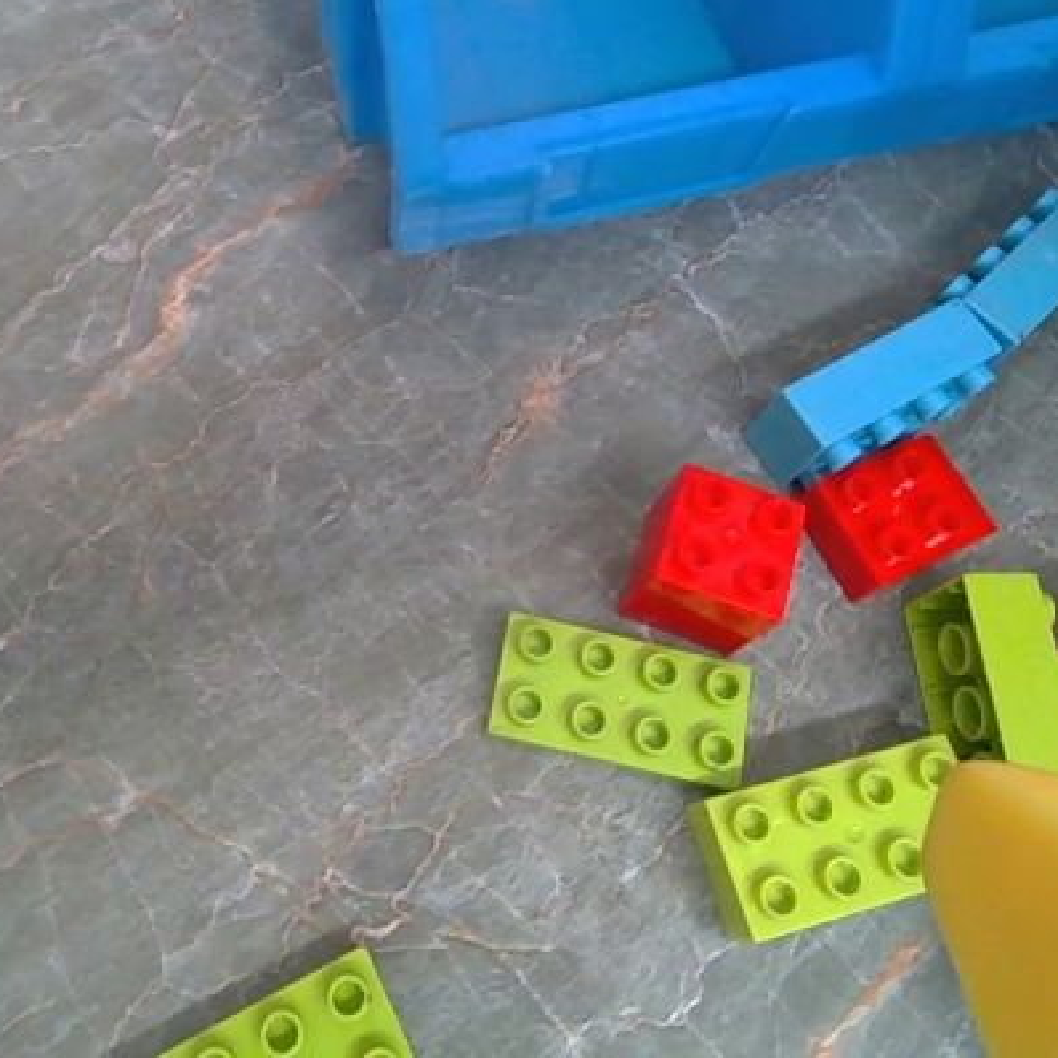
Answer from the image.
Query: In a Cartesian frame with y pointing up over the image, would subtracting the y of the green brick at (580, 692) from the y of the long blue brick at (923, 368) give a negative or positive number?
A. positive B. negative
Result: A
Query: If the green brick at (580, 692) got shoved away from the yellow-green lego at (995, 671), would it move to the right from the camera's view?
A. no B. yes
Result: A
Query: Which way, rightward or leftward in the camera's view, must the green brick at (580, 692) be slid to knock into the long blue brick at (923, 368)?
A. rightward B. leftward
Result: A
